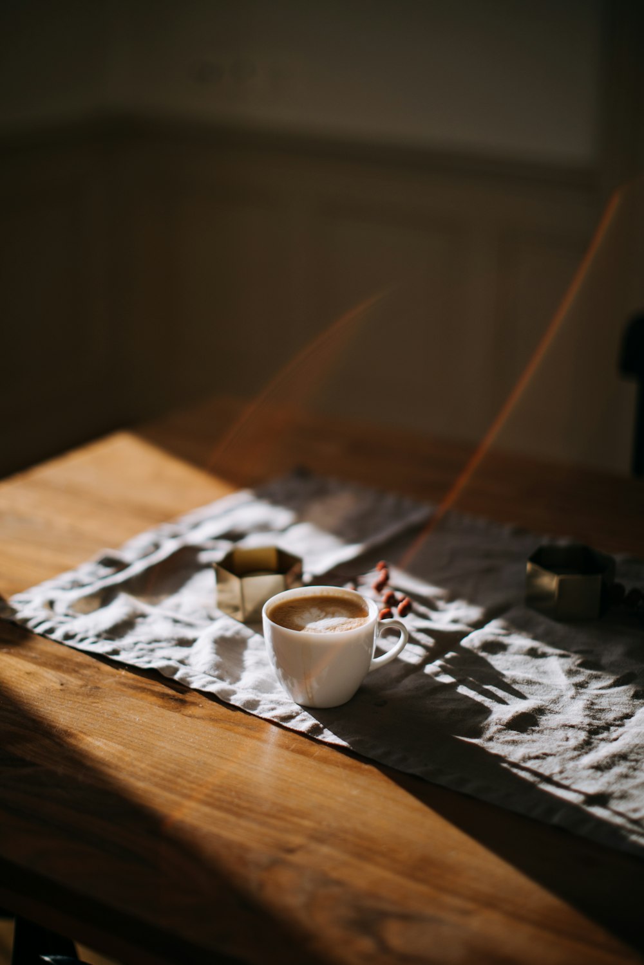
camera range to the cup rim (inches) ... 42.8
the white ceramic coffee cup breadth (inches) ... 3.4
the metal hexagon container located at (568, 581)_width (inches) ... 2.8
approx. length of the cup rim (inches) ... 3.5
